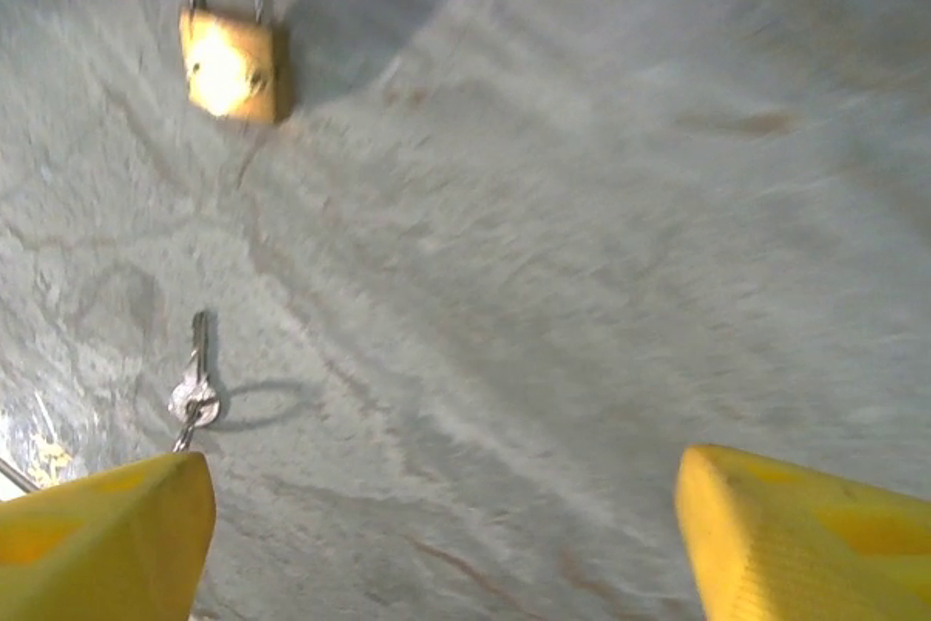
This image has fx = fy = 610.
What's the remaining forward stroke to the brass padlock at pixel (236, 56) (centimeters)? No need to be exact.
Approx. 9 cm.
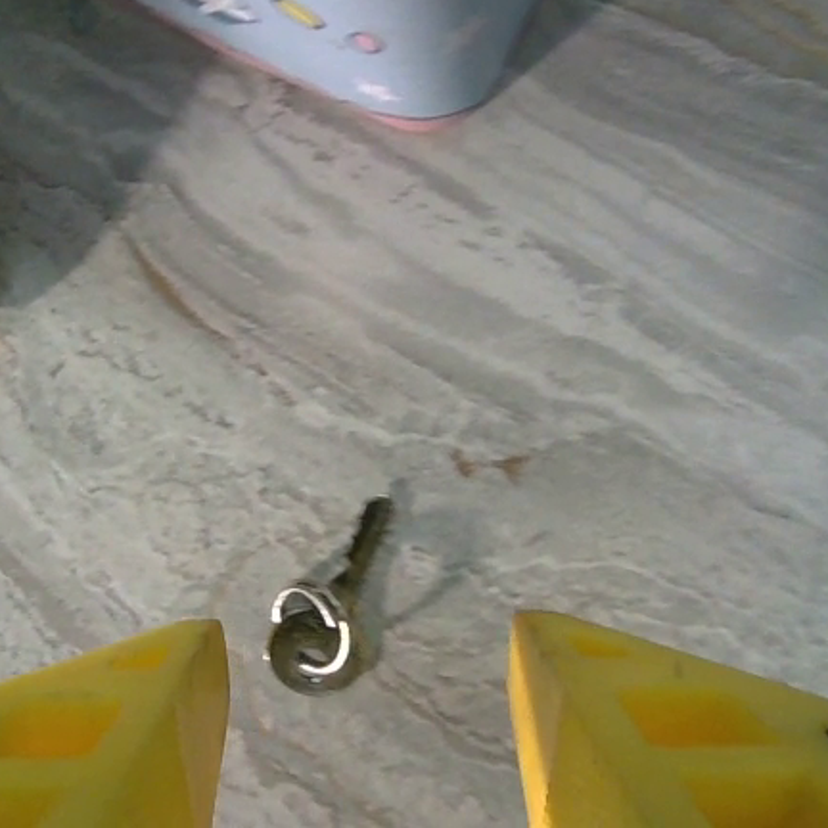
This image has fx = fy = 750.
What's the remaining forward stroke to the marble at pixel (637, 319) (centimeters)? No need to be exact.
Approx. 4 cm.
